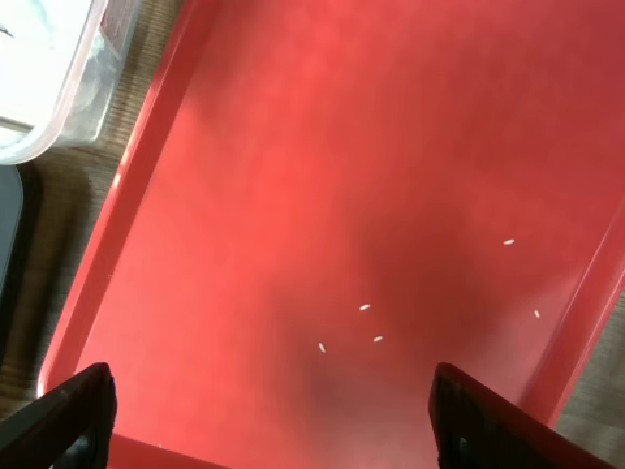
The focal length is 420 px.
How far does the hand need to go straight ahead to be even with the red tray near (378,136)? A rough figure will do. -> Projected onto the approach axis, the distance from the fingertips to the red tray near (378,136) comes to 7 inches.
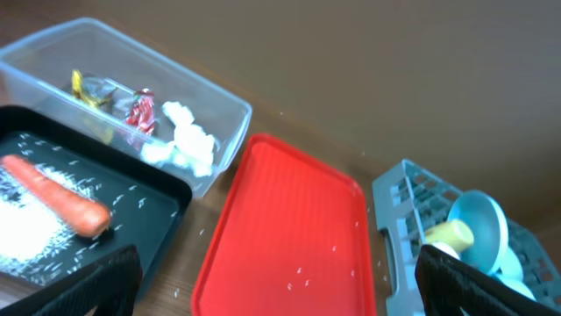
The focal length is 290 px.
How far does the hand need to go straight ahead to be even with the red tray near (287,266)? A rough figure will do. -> Projected onto the approach axis, the distance from the fingertips to the red tray near (287,266) comes to 10 inches.
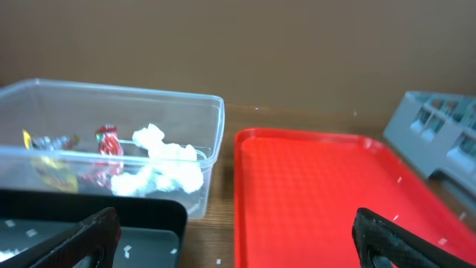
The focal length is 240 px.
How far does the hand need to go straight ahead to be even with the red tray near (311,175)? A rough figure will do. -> Projected onto the approach axis, the distance from the fingertips to the red tray near (311,175) comes to 10 inches.
